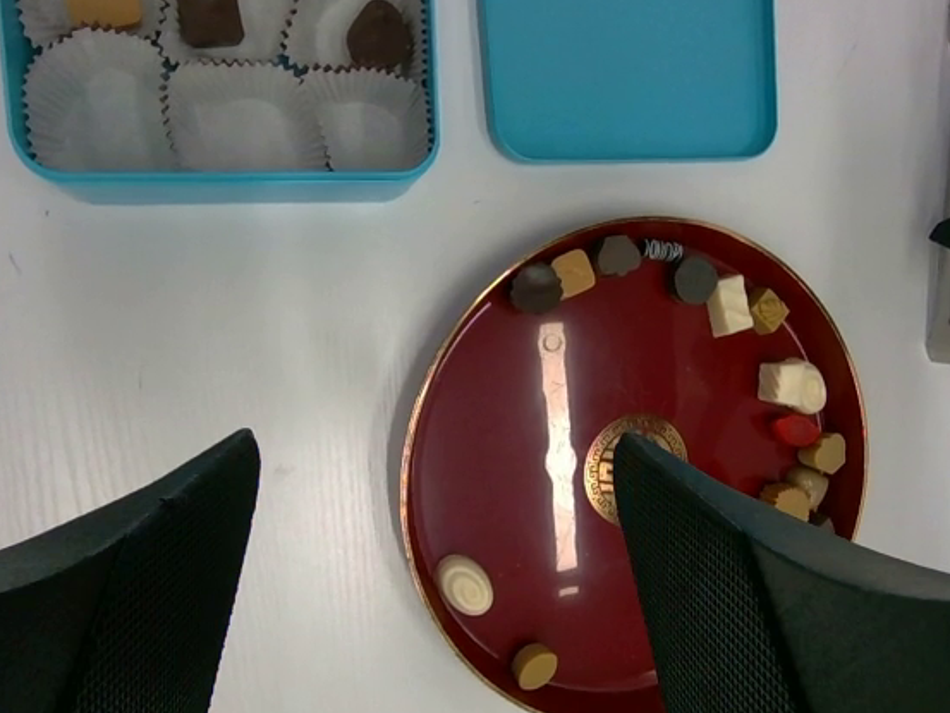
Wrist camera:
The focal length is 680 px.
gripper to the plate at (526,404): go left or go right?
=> Going by the photo, right.
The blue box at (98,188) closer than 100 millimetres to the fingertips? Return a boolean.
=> False
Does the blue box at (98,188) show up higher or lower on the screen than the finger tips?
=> In the frame, the blue box at (98,188) appears higher than the finger tips.
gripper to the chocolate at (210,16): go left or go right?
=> Should be left.
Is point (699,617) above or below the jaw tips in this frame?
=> Point (699,617) appears below the jaw tips in the frame.
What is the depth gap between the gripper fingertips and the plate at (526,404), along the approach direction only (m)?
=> 0.150 metres in the pointing direction.
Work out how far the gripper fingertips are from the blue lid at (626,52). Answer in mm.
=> Around 338 millimetres, I'd say.
